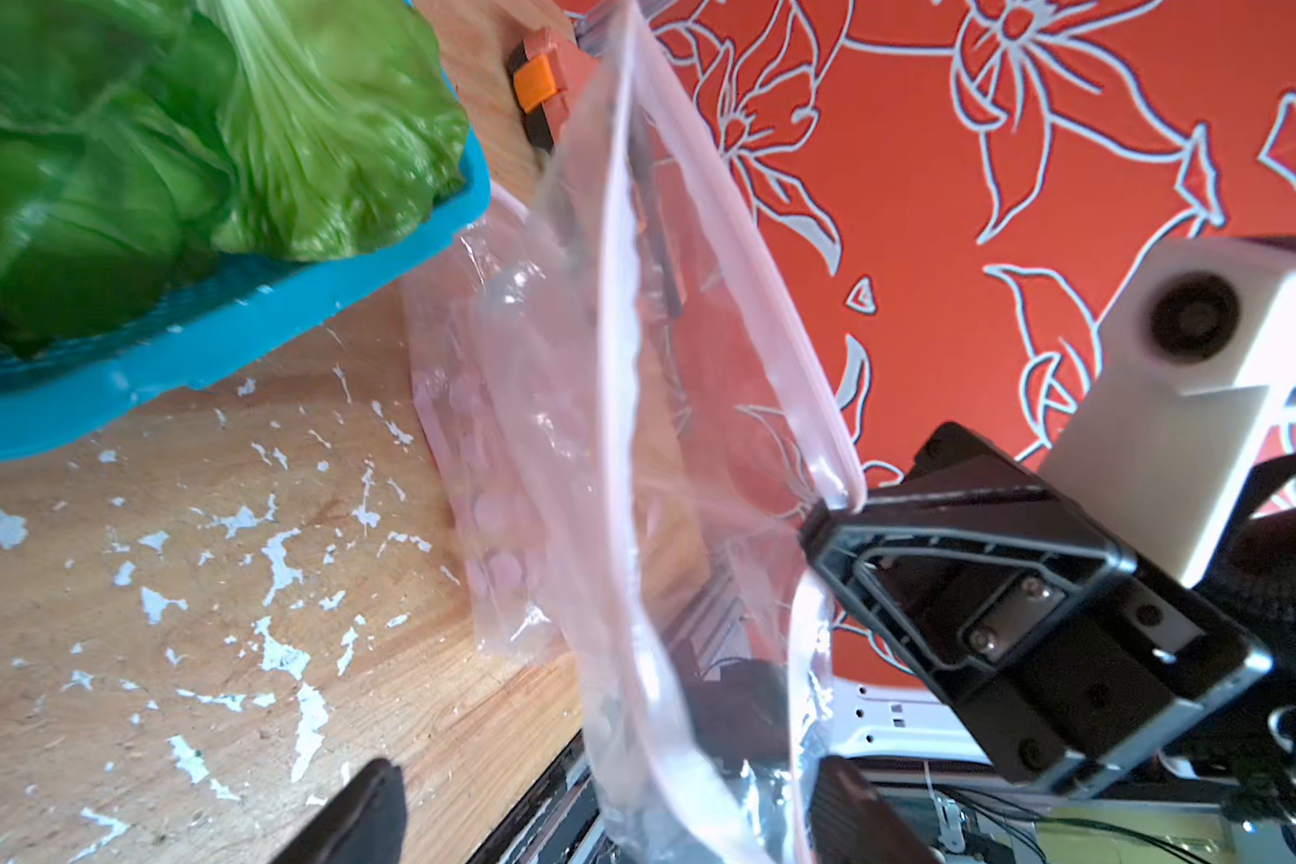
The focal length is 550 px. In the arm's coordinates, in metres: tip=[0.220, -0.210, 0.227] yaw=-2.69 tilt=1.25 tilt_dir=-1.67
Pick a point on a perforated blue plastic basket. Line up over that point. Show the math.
Perforated blue plastic basket: at (13, 408)
Spot straight below the gripper: (108, 777)
Error right in the image ≈ -0.075 m
Error up in the image ≈ 0.068 m
Image right, in the arm's axes = (cos(yaw), sin(yaw)) = (cos(-2.69), sin(-2.69)) = (-0.900, -0.436)
Image up, in the arm's axes = (-sin(yaw), cos(yaw)) = (0.436, -0.900)
Move = error right × image right + error up × image up = -0.075 × (-0.900, -0.436) + 0.068 × (0.436, -0.900) = (0.097, -0.029) m
Target = tip + move = (0.220, -0.210) + (0.097, -0.029) = (0.317, -0.239) m
Length of the move = √(0.097² + (-0.029)²) = 0.101 m
Lined up before the move (within 0.02 m)? 0.101 ≥ 0.02, so no
